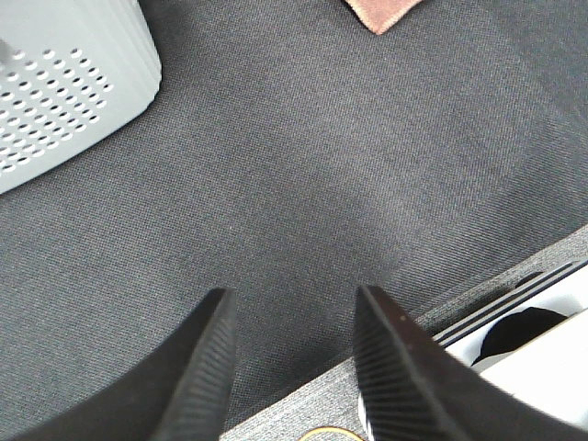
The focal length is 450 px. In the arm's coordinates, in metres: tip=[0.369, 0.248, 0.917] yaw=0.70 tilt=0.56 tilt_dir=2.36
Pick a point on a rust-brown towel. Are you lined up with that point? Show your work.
Rust-brown towel: pixel (378, 17)
Where the gripper would land: (301, 302)
Error right in the picture ≈ 0.057 m
Error up in the picture ≈ 0.207 m
Picture right, in the arm's axes = (cos(yaw), sin(yaw)) = (cos(0.70), sin(0.70)) = (0.765, 0.644)
Picture up, in the arm's axes = (-sin(yaw), cos(yaw)) = (-0.644, 0.765)
Move = error right × picture right + error up × picture up = 0.057 × (0.765, 0.644) + 0.207 × (-0.644, 0.765) = (-0.090, 0.195) m
Goal = tip + move = (0.369, 0.248) + (-0.090, 0.195) = (0.279, 0.443) m
Length of the move = √((-0.090)² + 0.195²) = 0.215 m
Lined up (within 0.02 m)? 0.215 ≥ 0.02, so no
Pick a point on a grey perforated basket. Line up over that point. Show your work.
Grey perforated basket: pixel (80, 68)
Where the gripper would land: (301, 302)
Error right in the picture ≈ -0.115 m
Error up in the picture ≈ 0.121 m
Picture right, in the arm's axes = (cos(yaw), sin(yaw)) = (cos(0.70), sin(0.70)) = (0.765, 0.644)
Picture up, in the arm's axes = (-sin(yaw), cos(yaw)) = (-0.644, 0.765)
Move = error right × picture right + error up × picture up = -0.115 × (0.765, 0.644) + 0.121 × (-0.644, 0.765) = (-0.166, 0.019) m
Goal = tip + move = (0.369, 0.248) + (-0.166, 0.019) = (0.203, 0.267) m
Length of the move = √((-0.166)² + 0.019²) = 0.167 m
Lined up before moving (within 0.02 m)? 0.167 ≥ 0.02, so no
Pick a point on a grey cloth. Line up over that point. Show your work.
Grey cloth: pixel (310, 156)
Where the gripper would land: (301, 302)
Error right in the picture ≈ 0.007 m
Error up in the picture ≈ 0.101 m
Picture right, in the arm's axes = (cos(yaw), sin(yaw)) = (cos(0.70), sin(0.70)) = (0.765, 0.644)
Picture up, in the arm's axes = (-sin(yaw), cos(yaw)) = (-0.644, 0.765)
Move = error right × picture right + error up × picture up = 0.007 × (0.765, 0.644) + 0.101 × (-0.644, 0.765) = (-0.060, 0.082) m
Goal = tip + move = (0.369, 0.248) + (-0.060, 0.082) = (0.309, 0.330) m
Length of the move = √((-0.060)² + 0.082²) = 0.102 m
Lined up before moving (within 0.02 m)? 0.102 ≥ 0.02, so no
